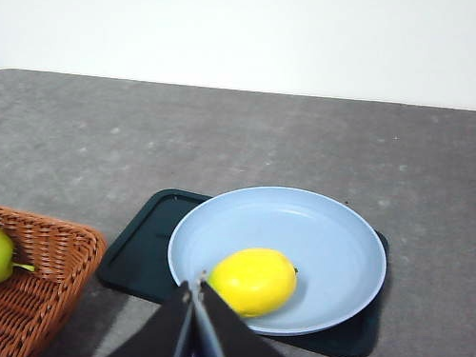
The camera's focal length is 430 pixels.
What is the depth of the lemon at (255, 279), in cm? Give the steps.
True size ≈ 5.6 cm
Edge pixels: (232, 254), (280, 306)
Size in the image = √((280 − 232)² + (306 − 254)²) = 71 px
Distance = focal length × true size ÷ size in the image = 430 × 5.6 ÷ 71 = 33.9 cm
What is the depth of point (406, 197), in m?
0.494
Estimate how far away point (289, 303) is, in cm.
37.5
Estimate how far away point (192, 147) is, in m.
0.624
